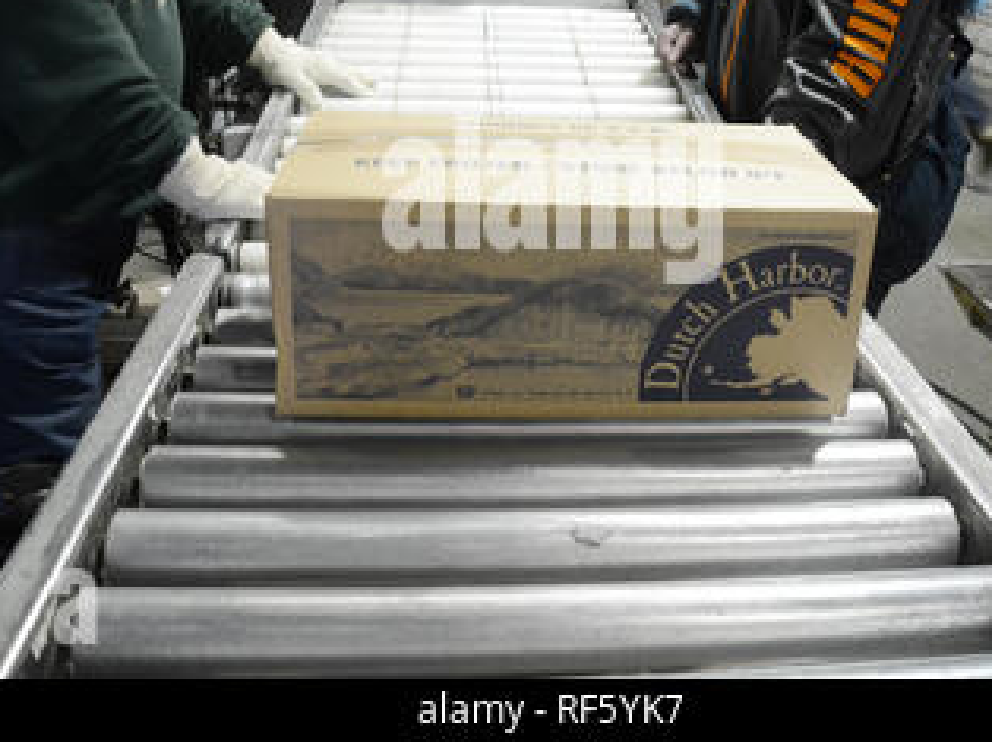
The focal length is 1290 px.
### Roughly how long would you say the cardboard box is?
48.8 centimetres

### Find which of the metal roller at [535, 626] and the white glove at [304, 71] lies farther from the camera.
The white glove

### How far off is the roller conveyor from whoever took this picture?
103.8 centimetres

